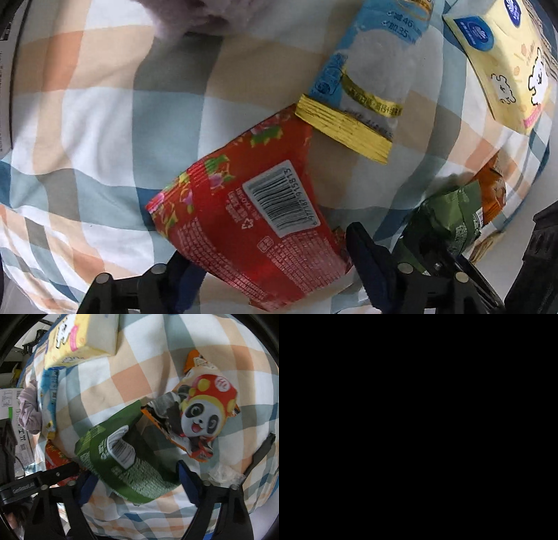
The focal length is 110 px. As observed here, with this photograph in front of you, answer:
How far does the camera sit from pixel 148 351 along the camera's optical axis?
0.295 feet

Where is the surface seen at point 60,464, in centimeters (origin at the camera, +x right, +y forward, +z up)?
(-14.2, 15.2, -6.0)

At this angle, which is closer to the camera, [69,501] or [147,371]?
[69,501]

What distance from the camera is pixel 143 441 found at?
121 mm

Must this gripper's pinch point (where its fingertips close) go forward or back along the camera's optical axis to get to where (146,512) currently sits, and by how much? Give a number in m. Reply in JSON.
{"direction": "forward", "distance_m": 0.034}

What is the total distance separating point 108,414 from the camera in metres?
0.127

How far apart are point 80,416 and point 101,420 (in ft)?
0.124

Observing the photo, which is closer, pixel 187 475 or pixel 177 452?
pixel 187 475

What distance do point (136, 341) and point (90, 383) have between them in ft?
0.257

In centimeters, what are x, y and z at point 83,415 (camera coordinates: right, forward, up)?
(-7.8, 13.6, 2.4)

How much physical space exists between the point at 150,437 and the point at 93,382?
102 millimetres

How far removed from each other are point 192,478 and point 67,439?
19.0cm

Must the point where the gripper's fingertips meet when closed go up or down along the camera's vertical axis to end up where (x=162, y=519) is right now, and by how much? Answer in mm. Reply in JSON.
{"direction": "down", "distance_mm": 140}

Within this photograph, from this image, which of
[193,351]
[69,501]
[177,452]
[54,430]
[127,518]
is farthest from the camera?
[127,518]

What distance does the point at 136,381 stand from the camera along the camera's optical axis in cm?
10.8

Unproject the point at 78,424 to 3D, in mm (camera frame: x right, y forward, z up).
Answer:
(-89, 142, 12)

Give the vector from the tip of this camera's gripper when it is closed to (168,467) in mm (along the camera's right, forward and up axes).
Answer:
(38, -1, -10)

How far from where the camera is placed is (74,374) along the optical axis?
124 millimetres

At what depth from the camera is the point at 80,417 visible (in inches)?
5.43

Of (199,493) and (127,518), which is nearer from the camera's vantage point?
(199,493)

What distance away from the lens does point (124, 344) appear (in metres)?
0.090

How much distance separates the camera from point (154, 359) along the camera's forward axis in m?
0.093

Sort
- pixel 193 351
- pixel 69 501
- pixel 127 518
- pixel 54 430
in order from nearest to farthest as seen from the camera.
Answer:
pixel 69 501
pixel 193 351
pixel 54 430
pixel 127 518

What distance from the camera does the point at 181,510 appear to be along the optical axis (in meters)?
0.147

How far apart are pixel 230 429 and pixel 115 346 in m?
0.174

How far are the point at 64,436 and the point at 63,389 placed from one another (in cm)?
8.3

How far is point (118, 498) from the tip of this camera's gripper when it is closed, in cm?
9.8
